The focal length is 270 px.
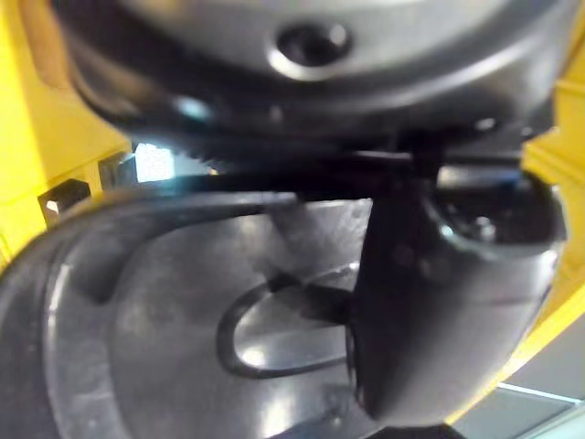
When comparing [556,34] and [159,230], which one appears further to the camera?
[159,230]

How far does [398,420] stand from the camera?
0.224 ft

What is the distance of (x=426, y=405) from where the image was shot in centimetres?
6.3

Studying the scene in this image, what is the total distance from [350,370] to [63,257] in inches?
3.21

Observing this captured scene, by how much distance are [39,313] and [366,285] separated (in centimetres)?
7.9

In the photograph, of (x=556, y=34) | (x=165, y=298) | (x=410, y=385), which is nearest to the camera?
(x=556, y=34)

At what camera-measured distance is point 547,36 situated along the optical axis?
0.04m

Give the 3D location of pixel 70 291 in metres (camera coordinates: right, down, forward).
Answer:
(-0.059, 0.014, 0.069)

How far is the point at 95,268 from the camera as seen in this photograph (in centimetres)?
6.9

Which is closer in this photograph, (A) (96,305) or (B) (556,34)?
(B) (556,34)

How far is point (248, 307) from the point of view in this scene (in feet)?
0.31

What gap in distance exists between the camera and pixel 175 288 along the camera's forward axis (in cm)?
8.3

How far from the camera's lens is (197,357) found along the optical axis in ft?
0.31

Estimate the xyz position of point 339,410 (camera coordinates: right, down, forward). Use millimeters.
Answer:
(16, 79, 124)

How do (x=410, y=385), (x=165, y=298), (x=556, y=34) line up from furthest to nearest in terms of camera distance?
(x=165, y=298), (x=410, y=385), (x=556, y=34)

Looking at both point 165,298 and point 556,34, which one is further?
point 165,298

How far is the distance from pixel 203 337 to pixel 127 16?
87mm

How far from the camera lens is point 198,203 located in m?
0.07

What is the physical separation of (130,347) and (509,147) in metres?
0.11

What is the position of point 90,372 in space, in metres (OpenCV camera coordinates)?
(-0.060, 0.038, 0.076)

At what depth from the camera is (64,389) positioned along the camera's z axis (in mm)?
71

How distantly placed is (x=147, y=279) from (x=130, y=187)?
28mm
